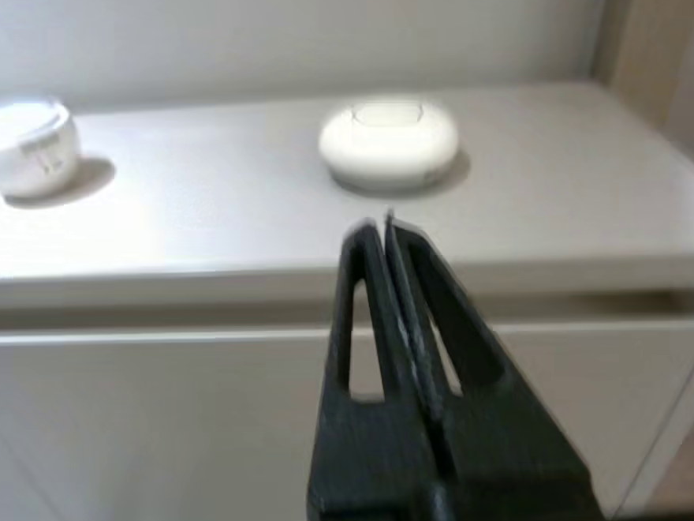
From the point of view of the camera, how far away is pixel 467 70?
0.536 metres

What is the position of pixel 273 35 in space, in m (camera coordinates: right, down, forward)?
(-0.076, -0.230, 0.516)

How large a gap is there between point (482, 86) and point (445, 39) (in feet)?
0.238

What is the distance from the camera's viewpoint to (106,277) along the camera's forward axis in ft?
1.110

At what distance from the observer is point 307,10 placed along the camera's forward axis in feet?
1.646

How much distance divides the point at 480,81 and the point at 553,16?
0.093 meters

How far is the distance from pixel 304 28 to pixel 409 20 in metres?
0.105

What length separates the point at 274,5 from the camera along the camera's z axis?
49.9 cm

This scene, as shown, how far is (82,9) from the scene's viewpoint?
0.501 m

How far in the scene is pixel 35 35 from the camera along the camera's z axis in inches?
20.29

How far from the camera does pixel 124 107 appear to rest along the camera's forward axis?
0.556 m

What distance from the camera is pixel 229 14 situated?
0.504 m

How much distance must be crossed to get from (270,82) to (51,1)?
0.234 m

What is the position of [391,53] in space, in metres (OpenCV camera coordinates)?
(0.045, -0.212, 0.524)

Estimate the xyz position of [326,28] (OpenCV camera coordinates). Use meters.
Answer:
(-0.021, -0.233, 0.511)

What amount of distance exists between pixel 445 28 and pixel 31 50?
1.430 feet

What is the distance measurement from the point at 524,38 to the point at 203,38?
0.332 meters

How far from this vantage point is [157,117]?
0.522 meters
